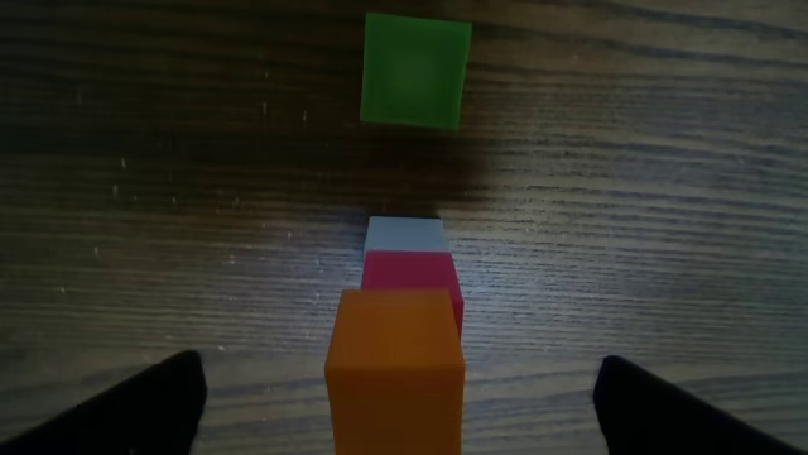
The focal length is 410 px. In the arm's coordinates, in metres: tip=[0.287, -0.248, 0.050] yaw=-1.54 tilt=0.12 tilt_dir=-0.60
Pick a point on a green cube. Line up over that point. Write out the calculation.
Green cube: pixel (414, 70)
Spot straight below the gripper: (396, 380)
Error right in the picture ≈ 0.006 m
Error up in the picture ≈ 0.068 m
Picture right, in the arm's axes = (cos(yaw), sin(yaw)) = (cos(-1.54), sin(-1.54)) = (0.031, -1.000)
Picture up, in the arm's axes = (-sin(yaw), cos(yaw)) = (1.000, 0.031)
Move = error right * picture right + error up * picture up = 0.006 * (0.031, -1.000) + 0.068 * (1.000, 0.031) = (0.068, -0.004) m
Target = tip + move = (0.287, -0.248) + (0.068, -0.004) = (0.355, -0.252) m
Length of the move = sqrt(0.068^2 + (-0.004)^2) = 0.068 m
Lined up before the move (within 0.02 m)? 0.068 >= 0.02, so no
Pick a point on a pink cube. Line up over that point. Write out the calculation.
Pink cube: pixel (412, 271)
Spot straight below the gripper: (396, 380)
Error right in the picture ≈ 0.005 m
Error up in the picture ≈ 0.016 m
Picture right, in the arm's axes = (cos(yaw), sin(yaw)) = (cos(-1.54), sin(-1.54)) = (0.031, -1.000)
Picture up, in the arm's axes = (-sin(yaw), cos(yaw)) = (1.000, 0.031)
Move = error right * picture right + error up * picture up = 0.005 * (0.031, -1.000) + 0.016 * (1.000, 0.031) = (0.016, -0.005) m
Target = tip + move = (0.287, -0.248) + (0.016, -0.005) = (0.303, -0.253) m
Length of the move = sqrt(0.016^2 + (-0.005)^2) = 0.017 m
Lined up before the move (within 0.02 m)? 0.017 < 0.02, so yes
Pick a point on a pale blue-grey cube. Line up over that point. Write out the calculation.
Pale blue-grey cube: pixel (407, 234)
Spot straight below the gripper: (396, 380)
Error right in the picture ≈ 0.005 m
Error up in the picture ≈ 0.018 m
Picture right, in the arm's axes = (cos(yaw), sin(yaw)) = (cos(-1.54), sin(-1.54)) = (0.031, -1.000)
Picture up, in the arm's axes = (-sin(yaw), cos(yaw)) = (1.000, 0.031)
Move = error right * picture right + error up * picture up = 0.005 * (0.031, -1.000) + 0.018 * (1.000, 0.031) = (0.018, -0.004) m
Target = tip + move = (0.287, -0.248) + (0.018, -0.004) = (0.305, -0.252) m
Length of the move = sqrt(0.018^2 + (-0.004)^2) = 0.018 m
Lined up before the move (within 0.02 m)? 0.018 < 0.02, so yes
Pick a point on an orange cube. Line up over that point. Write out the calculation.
Orange cube: pixel (394, 331)
Spot straight below the gripper: (396, 380)
Error right in the picture ≈ 0.000 m
Error up in the picture ≈ 0.018 m
Picture right, in the arm's axes = (cos(yaw), sin(yaw)) = (cos(-1.54), sin(-1.54)) = (0.031, -1.000)
Picture up, in the arm's axes = (-sin(yaw), cos(yaw)) = (1.000, 0.031)
Move = error right * picture right + error up * picture up = 0.000 * (0.031, -1.000) + 0.018 * (1.000, 0.031) = (0.018, 0.001) m
Target = tip + move = (0.287, -0.248) + (0.018, 0.001) = (0.305, -0.247) m
Length of the move = sqrt(0.018^2 + 0.001^2) = 0.018 m
Lined up before the move (within 0.02 m)? 0.018 < 0.02, so yes
